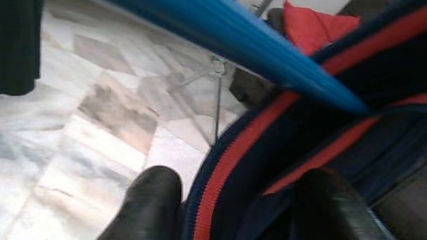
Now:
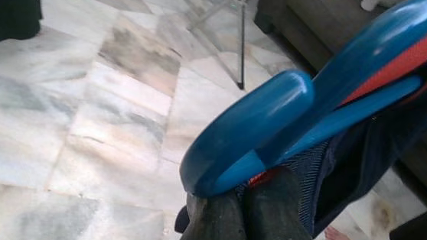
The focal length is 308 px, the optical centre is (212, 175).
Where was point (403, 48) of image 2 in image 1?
moved
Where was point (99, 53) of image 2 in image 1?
[79, 107]
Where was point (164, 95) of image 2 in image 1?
[138, 152]
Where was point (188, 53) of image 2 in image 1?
[166, 113]
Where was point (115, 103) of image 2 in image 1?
[89, 157]
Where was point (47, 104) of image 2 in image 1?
[19, 153]
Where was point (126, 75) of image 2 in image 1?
[103, 130]
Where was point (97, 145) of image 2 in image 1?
[65, 198]
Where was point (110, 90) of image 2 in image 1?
[86, 144]
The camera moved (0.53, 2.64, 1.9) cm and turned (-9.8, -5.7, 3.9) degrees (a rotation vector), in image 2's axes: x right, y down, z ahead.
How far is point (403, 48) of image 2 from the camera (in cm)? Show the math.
Match in image 1: it moved, so can't triangulate
Depth ≈ 6.8 cm
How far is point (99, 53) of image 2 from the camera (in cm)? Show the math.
Match in image 1: (79, 107)
Lens distortion: small
Without the rotation = (79, 107) rotated by (9.8, 5.7, -3.9) degrees = (102, 61)
Shift in y = 61 - 53 = 8 px, too small to triangulate
Depth ≈ 107.3 cm
